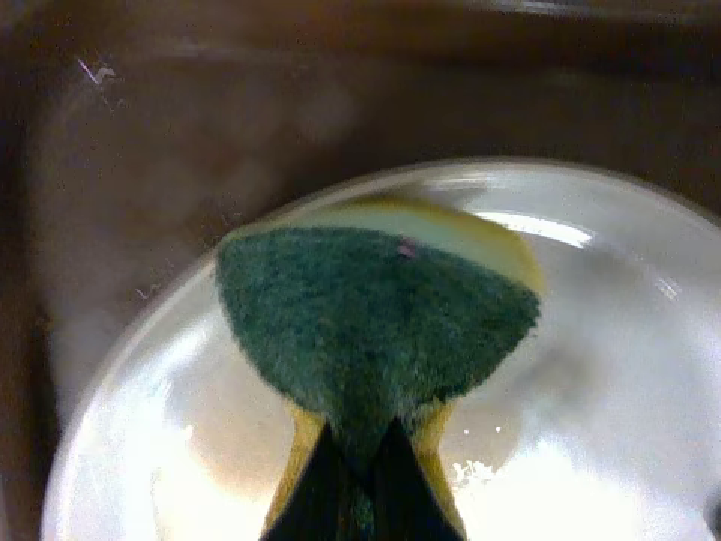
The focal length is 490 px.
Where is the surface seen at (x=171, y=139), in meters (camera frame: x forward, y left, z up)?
(0.110, 0.042, 0.029)

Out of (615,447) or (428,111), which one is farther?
(615,447)

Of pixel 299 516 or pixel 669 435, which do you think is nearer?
pixel 299 516

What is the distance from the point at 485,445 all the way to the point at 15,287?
0.124 metres

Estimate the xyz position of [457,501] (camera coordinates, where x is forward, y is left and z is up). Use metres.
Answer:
(0.136, -0.027, -0.065)

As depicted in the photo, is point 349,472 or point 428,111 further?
point 428,111

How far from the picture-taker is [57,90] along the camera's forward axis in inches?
4.15

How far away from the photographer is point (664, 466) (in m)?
0.136

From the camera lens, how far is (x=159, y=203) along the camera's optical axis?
0.371 ft

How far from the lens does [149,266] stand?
11.7cm

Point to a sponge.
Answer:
(374, 325)

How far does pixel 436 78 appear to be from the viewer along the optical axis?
0.360ft

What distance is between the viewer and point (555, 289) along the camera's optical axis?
0.119 meters

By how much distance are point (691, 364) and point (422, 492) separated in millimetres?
102

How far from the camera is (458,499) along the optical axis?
0.136 meters

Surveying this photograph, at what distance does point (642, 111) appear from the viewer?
0.377 feet

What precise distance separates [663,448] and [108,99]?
167mm

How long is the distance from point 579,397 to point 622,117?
0.072m
